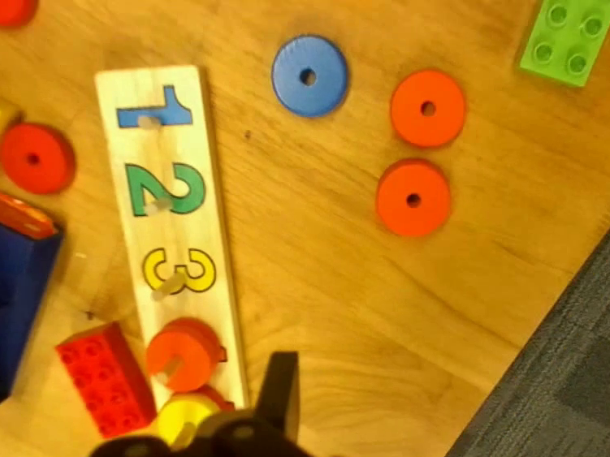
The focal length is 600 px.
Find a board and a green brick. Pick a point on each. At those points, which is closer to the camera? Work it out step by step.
Board: pixel (153, 98), depth ≈ 29.9 cm
Green brick: pixel (571, 25), depth ≈ 26.4 cm
Comparison: 26.4 < 29.9
Answer: green brick
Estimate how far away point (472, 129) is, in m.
0.301
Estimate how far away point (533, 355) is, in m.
1.270
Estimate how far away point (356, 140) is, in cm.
30.7
